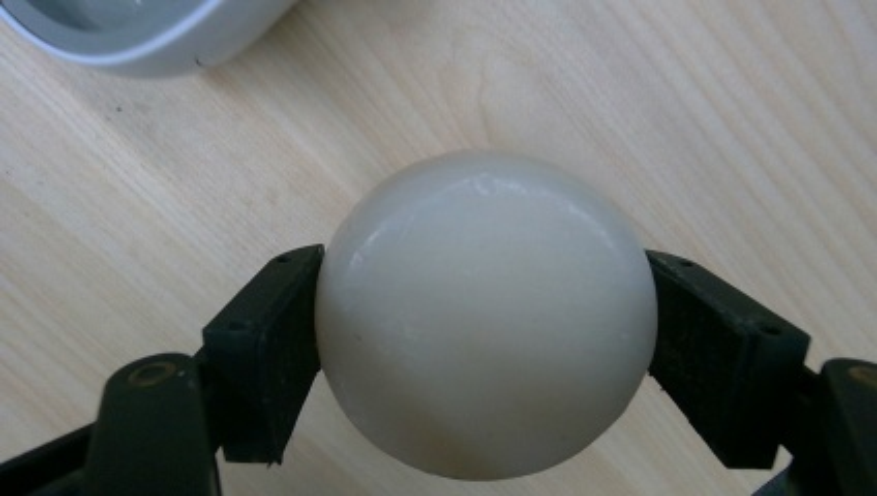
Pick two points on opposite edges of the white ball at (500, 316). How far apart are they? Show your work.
Physical size ≈ 6.0 cm
Endpoints: (317, 316), (654, 316)
Size in pixels = 654 - 317 = 337 px
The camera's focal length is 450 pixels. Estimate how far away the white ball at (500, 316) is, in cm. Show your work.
Depth = focal length × physical size / size in pixels = 450 × 6.0 / 337 = 8.0 cm
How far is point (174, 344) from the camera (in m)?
0.171
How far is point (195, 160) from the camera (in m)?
0.158
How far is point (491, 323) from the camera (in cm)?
7.5
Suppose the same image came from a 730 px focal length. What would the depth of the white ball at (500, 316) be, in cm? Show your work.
Depth = focal length × physical size / size in pixels = 730 × 6.0 / 337 = 13.0 cm
